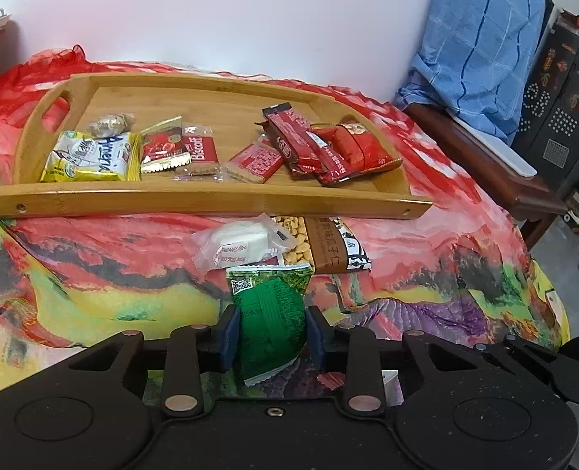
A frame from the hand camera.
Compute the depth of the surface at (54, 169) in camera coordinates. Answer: 0.167 m
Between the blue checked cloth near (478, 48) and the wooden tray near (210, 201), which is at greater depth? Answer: the blue checked cloth
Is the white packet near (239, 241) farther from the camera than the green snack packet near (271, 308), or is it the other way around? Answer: the white packet
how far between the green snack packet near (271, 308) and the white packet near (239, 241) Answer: 0.055 m
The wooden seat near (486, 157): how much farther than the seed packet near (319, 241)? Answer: 0.345 m
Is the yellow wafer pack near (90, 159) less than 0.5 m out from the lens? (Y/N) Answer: Y
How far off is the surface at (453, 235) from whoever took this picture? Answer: 0.311 m
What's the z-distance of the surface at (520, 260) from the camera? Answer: 0.335 m
